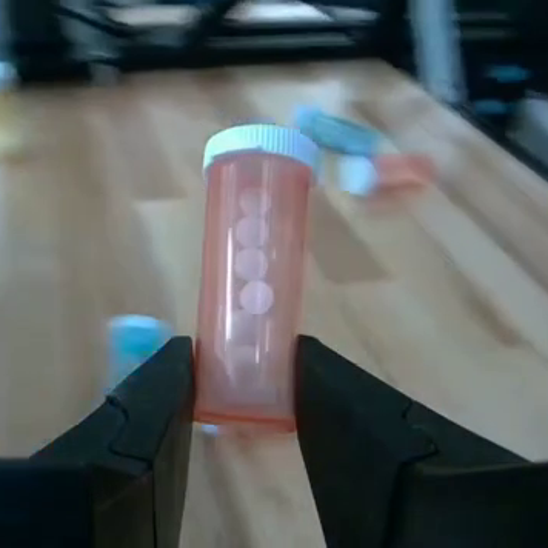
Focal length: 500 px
the pink medicine bottle located at x=260, y=156 overall length	61 mm.
